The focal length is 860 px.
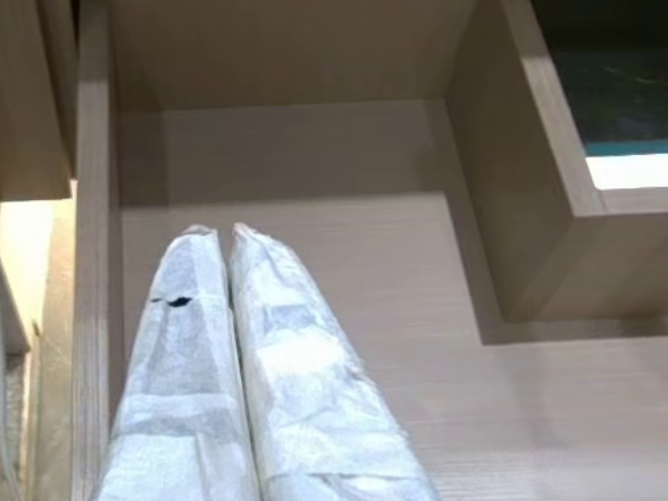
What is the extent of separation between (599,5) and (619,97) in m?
0.11

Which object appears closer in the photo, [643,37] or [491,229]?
[491,229]

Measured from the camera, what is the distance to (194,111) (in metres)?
0.66

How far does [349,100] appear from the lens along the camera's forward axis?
689 millimetres

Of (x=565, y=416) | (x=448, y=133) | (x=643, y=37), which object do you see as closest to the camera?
(x=565, y=416)

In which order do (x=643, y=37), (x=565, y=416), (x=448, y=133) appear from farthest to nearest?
(x=643, y=37) → (x=448, y=133) → (x=565, y=416)

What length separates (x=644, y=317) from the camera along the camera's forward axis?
615 mm

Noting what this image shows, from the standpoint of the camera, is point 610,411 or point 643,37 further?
point 643,37

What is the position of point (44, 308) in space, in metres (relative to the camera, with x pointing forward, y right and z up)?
(0.840, -0.292, -0.059)

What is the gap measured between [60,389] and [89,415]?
393 mm

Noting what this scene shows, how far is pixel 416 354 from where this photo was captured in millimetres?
575

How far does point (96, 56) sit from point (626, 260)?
0.34 m

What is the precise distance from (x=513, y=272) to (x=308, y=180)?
156mm

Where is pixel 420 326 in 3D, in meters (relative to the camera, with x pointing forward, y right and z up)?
(0.587, 0.053, -0.051)

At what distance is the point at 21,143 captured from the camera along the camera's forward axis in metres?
0.61

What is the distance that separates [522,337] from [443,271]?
0.07m

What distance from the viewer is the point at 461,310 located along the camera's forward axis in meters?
0.60

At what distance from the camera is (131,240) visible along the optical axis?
0.59m

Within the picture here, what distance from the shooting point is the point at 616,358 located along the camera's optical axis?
596 millimetres

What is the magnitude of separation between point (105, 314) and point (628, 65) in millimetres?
560

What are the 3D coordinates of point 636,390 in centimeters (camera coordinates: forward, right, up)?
(58.4, 18.2, -8.9)

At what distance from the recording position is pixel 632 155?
2.471ft

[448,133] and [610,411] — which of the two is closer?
[610,411]
